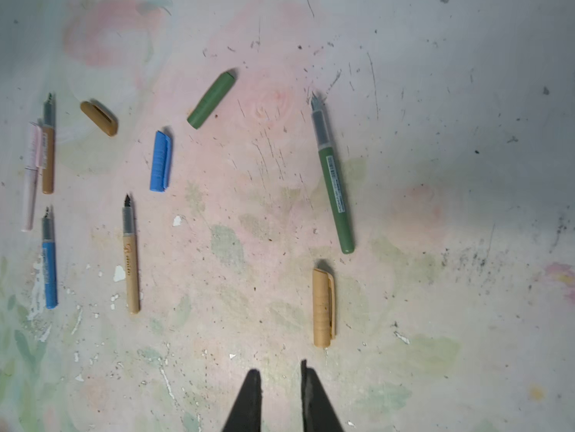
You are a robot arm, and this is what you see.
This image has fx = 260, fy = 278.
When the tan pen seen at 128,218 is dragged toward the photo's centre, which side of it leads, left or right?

Right

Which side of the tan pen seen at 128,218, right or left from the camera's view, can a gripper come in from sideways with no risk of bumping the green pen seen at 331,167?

Left

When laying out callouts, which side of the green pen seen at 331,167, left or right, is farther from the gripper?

Right

